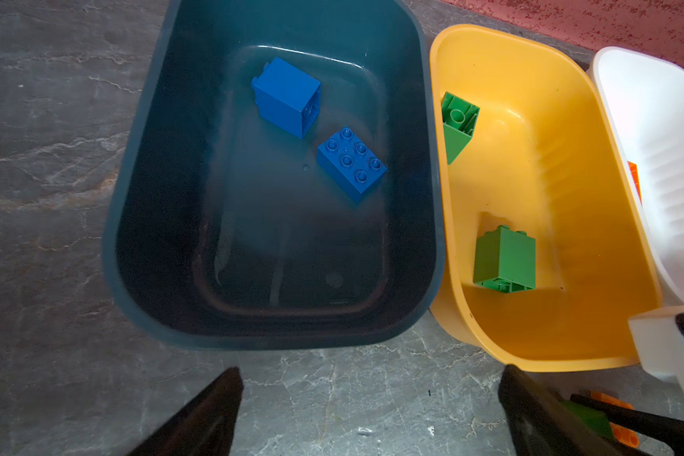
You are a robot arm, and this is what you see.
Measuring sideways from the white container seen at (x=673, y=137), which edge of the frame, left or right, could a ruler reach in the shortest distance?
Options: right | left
right

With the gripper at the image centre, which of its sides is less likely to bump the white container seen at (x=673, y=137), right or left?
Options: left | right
left

